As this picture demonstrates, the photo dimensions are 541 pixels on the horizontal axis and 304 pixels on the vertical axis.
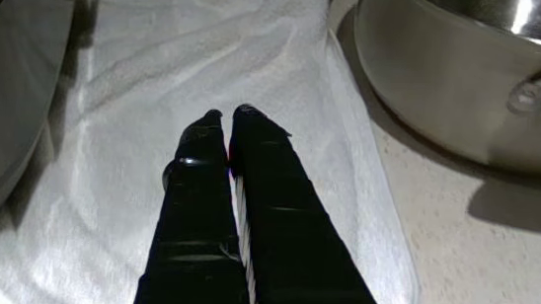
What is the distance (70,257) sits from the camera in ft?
1.157

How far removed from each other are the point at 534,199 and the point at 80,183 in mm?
288

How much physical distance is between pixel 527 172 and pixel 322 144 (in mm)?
128

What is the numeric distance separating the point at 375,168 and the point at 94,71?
0.708 ft

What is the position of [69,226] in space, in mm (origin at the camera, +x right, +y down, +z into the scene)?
(-120, 45, 367)

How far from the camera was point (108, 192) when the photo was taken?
1.281 feet

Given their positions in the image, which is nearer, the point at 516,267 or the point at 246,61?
the point at 516,267

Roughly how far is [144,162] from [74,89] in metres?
0.091

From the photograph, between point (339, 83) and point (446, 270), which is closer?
point (446, 270)

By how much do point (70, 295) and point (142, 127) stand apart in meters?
0.137

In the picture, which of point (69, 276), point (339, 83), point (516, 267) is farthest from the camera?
point (339, 83)

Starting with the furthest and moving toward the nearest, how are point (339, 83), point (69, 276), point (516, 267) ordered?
point (339, 83) > point (516, 267) > point (69, 276)

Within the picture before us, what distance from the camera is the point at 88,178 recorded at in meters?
0.396

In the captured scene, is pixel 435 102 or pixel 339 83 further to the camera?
pixel 339 83

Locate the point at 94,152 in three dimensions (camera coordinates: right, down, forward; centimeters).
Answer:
(-11.7, 0.1, 41.2)

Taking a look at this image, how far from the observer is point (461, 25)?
0.368 m

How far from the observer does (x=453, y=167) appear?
44.0 cm

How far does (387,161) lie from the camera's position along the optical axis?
435 mm

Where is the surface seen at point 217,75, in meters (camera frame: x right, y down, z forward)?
(-0.041, -0.056, 0.476)

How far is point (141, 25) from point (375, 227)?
251 mm

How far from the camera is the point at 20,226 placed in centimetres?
36.1

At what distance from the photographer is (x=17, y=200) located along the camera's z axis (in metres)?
0.372

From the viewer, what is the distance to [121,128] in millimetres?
429
